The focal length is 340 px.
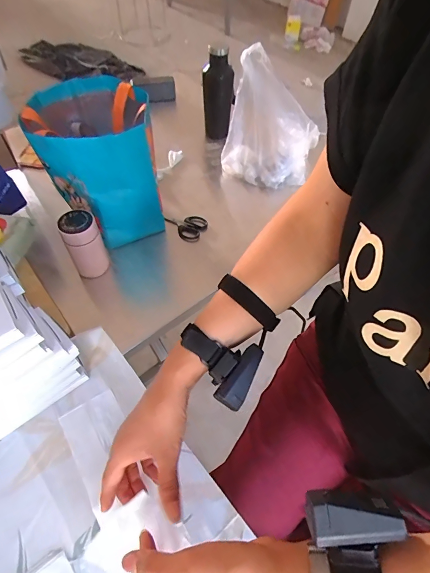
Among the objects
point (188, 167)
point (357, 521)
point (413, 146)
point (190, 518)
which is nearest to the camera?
point (413, 146)

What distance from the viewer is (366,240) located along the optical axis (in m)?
0.277

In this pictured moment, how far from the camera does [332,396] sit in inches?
17.76

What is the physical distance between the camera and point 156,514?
381mm

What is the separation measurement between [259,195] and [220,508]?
66.8 cm

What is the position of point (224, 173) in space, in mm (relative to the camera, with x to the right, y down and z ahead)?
(25, -298, 909)

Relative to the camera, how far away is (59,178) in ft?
2.039

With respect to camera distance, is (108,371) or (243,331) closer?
(243,331)

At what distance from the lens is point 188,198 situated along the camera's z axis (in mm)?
866

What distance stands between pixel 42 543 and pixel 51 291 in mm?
438

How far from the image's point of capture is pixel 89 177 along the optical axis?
61.2 cm

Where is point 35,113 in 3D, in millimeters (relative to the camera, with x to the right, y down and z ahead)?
(-330, -318, 634)

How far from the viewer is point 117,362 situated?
0.523 meters

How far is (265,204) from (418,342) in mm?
631

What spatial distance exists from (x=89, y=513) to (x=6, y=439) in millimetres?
152

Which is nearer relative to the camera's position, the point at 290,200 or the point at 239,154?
the point at 290,200

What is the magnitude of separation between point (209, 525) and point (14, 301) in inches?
13.90

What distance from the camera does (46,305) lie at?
59.0 centimetres

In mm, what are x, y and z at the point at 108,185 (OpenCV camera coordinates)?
(-197, -187, 637)

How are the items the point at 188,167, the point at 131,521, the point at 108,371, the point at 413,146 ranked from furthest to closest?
the point at 188,167 → the point at 108,371 → the point at 131,521 → the point at 413,146

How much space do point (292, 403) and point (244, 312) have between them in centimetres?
17.0

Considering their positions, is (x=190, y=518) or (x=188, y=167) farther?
(x=188, y=167)

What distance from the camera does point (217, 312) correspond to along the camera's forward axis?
1.268 ft
